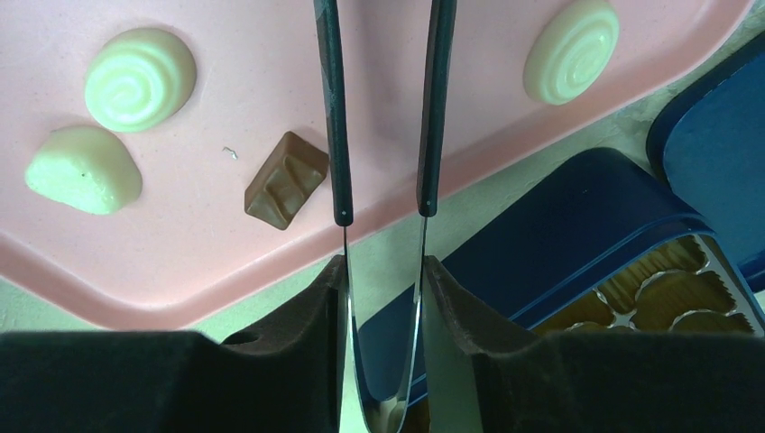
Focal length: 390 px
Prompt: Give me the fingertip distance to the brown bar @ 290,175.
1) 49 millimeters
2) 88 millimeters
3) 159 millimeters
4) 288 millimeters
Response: 1)

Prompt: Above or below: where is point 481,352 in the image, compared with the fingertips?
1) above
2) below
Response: 2)

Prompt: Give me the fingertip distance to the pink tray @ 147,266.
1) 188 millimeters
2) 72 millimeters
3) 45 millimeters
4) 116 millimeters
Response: 4)

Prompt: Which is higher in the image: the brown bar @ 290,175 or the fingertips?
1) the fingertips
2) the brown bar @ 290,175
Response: 2)

